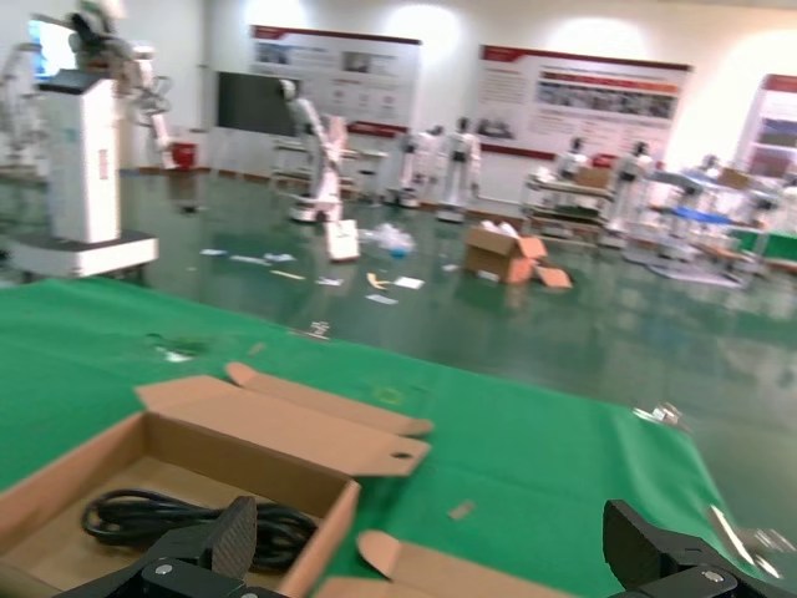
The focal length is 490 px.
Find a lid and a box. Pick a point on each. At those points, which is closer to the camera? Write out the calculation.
Lid: at (333, 442), depth ≈ 53.5 cm
Box: at (504, 256), depth ≈ 427.1 cm
Depths: 53.5 < 427.1
Closer to the camera: lid
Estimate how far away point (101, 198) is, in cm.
281.3
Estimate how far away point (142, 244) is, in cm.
313.1
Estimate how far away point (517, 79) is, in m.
6.052
